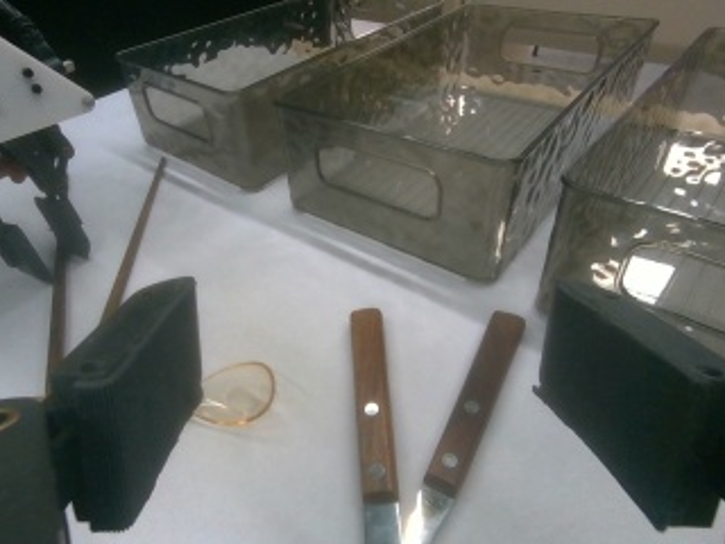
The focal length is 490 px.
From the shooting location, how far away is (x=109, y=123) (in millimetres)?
465

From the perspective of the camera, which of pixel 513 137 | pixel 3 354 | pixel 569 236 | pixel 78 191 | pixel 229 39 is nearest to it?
pixel 569 236

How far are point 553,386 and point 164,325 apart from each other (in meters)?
0.07

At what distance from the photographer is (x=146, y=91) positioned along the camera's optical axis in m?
0.38

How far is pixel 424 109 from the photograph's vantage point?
45.1cm

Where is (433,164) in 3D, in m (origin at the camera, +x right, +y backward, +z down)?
(0.035, -0.247, -0.053)

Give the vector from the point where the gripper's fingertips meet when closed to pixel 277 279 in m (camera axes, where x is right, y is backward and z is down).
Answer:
(-0.050, -0.174, -0.002)

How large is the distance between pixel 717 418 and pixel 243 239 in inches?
11.16

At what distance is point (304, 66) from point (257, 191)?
95 mm

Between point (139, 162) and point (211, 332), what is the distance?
0.22m

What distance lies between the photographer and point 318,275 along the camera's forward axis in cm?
28.9

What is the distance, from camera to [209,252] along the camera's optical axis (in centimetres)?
30.9

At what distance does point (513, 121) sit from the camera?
0.43m

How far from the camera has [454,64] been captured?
47.3 centimetres

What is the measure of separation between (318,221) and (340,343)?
109 millimetres

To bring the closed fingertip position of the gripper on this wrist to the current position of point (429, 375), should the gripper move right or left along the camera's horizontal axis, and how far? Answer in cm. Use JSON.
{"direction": "right", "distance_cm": 3.0}

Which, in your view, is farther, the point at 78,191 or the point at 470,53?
the point at 470,53

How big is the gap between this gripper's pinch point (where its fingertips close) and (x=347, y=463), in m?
0.11

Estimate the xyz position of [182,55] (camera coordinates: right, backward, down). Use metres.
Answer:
(-0.160, -0.426, -0.193)

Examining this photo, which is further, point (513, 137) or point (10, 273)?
point (513, 137)

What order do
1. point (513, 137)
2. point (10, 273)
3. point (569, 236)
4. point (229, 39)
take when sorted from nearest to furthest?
point (569, 236)
point (10, 273)
point (513, 137)
point (229, 39)

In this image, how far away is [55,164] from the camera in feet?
0.91

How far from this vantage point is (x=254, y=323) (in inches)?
10.27

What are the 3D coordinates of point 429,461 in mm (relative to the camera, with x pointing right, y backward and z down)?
(27, -201, 76)

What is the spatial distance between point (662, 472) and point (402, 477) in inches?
5.34

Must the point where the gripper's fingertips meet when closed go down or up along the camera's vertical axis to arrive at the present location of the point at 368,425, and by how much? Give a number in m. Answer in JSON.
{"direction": "down", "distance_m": 0.056}
